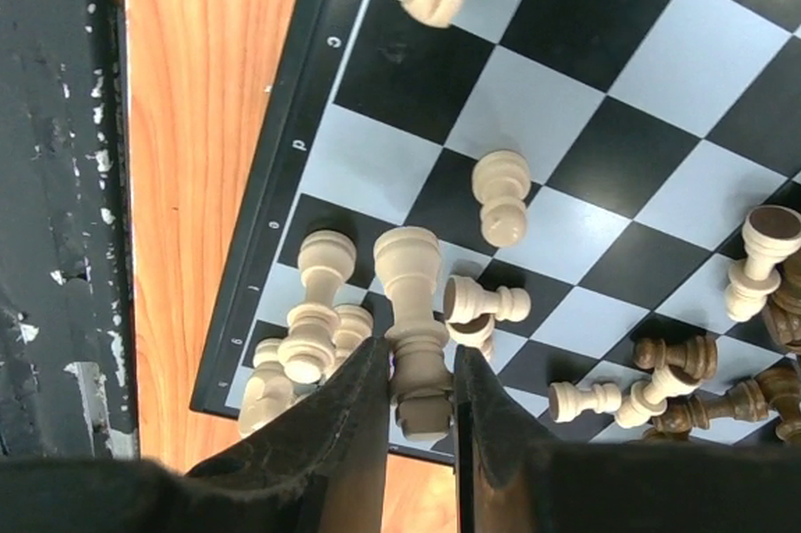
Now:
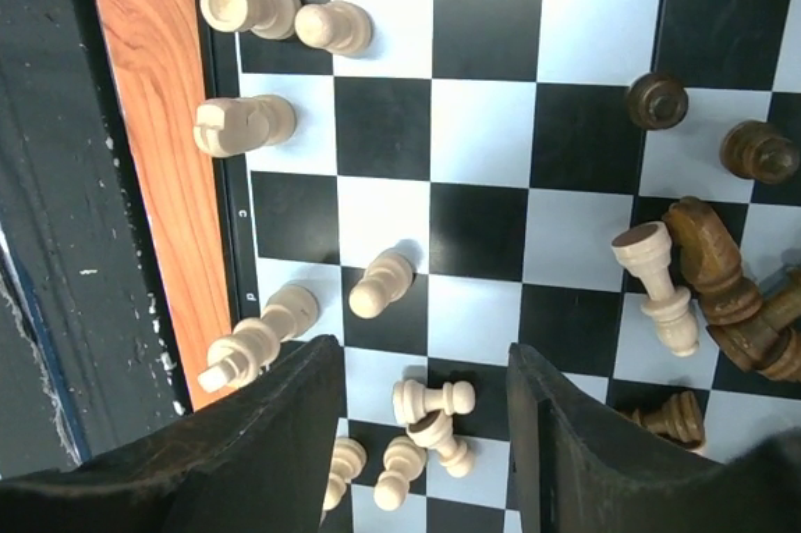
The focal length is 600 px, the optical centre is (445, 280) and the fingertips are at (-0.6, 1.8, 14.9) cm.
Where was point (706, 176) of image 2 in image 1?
out of view
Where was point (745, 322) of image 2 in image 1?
out of view
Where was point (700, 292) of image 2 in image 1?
[791, 283]
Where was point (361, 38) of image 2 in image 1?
out of view
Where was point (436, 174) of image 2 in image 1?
[618, 89]
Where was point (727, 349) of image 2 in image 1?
[778, 328]
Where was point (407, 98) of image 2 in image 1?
out of view
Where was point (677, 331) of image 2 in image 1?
[750, 305]
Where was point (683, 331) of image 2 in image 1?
[753, 306]
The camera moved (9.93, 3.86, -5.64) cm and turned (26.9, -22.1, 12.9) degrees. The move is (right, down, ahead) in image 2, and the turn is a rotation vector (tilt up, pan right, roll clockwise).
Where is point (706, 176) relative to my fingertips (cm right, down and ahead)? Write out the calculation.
Same point in image 1: out of view, so can't triangulate
Depth by eye ≈ 17.5 cm
Right of the camera = (x - centre x) × depth / focal length = (706 - 445) × 17.5 / 600 = 7.6 cm
Down from the camera = (y - centre y) × depth / focal length = (176 - 280) × 17.5 / 600 = -3.0 cm
From the fingertips = (right, down, depth) - fingertips = (7.6, -3.0, 17.5) - (-0.6, 1.8, 14.9) = (8.2, -4.8, 2.6) cm
Between the fingers? no
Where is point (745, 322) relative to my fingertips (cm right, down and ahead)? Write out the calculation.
Same point in image 1: out of view, so can't triangulate
Depth by eye ≈ 17.3 cm
Right of the camera = (x - centre x) × depth / focal length = (745 - 445) × 17.3 / 600 = 8.7 cm
Down from the camera = (y - centre y) × depth / focal length = (322 - 280) × 17.3 / 600 = 1.2 cm
From the fingertips = (right, down, depth) - fingertips = (8.7, 1.2, 17.3) - (-0.6, 1.8, 14.9) = (9.3, -0.6, 2.4) cm
Between the fingers? no
